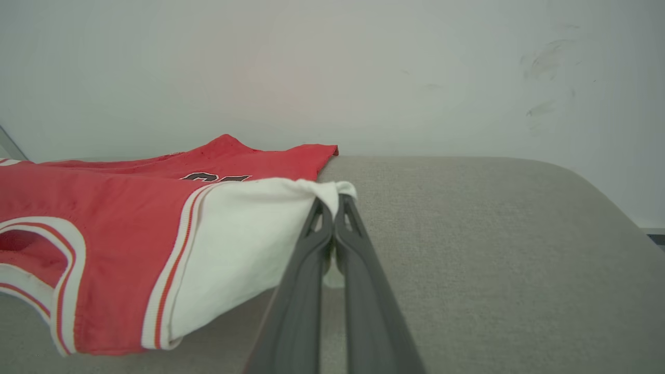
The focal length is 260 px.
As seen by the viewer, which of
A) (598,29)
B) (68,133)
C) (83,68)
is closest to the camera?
(598,29)

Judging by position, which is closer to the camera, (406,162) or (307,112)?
(406,162)

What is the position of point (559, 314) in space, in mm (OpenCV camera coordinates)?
(181, 103, 191)

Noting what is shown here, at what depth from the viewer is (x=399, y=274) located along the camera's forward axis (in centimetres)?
22.7

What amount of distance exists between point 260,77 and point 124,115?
0.396 metres

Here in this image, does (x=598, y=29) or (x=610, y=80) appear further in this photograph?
(x=610, y=80)

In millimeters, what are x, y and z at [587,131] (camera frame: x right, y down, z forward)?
(514, -106, 483)

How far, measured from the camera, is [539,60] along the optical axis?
43.0cm

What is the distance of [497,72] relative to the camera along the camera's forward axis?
0.453 metres

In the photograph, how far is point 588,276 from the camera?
21.5 cm

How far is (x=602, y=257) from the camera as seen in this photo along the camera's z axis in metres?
0.231

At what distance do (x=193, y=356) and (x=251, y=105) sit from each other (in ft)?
1.610

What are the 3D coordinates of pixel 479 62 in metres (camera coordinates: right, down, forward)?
(0.267, -0.219, 0.448)

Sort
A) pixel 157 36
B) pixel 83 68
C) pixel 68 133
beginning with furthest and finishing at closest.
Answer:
pixel 68 133, pixel 83 68, pixel 157 36

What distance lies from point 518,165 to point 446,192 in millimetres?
157

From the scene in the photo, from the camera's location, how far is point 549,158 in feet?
1.734

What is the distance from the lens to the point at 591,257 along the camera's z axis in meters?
0.231

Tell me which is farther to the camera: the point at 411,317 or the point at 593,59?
the point at 593,59

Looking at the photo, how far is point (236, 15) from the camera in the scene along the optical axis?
0.463 metres

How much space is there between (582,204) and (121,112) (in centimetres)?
92.4

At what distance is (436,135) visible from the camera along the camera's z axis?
21.24 inches

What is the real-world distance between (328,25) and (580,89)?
47.8 cm

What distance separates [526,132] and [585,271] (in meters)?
0.381
